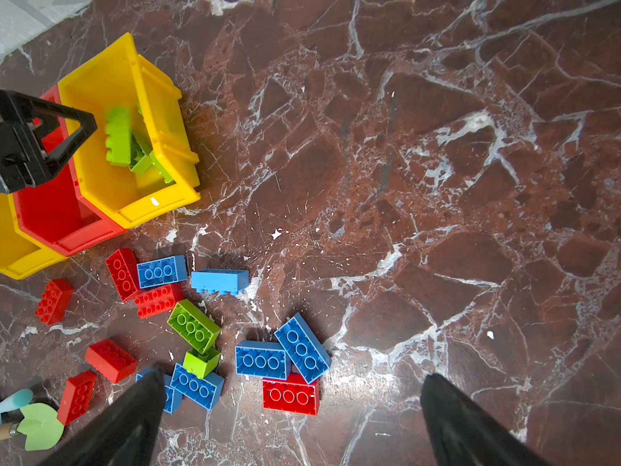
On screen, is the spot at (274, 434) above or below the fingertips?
Below.
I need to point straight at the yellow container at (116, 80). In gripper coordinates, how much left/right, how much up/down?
Left: 21.6 centimetres, up: 10.2 centimetres.
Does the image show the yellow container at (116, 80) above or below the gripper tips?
Above.
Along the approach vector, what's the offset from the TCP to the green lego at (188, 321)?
19.7 centimetres.
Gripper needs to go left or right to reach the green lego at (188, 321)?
Left.
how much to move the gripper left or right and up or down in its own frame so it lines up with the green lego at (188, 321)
Left: 12.6 centimetres, down: 16.0 centimetres.
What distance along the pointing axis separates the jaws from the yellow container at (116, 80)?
32.3 centimetres.
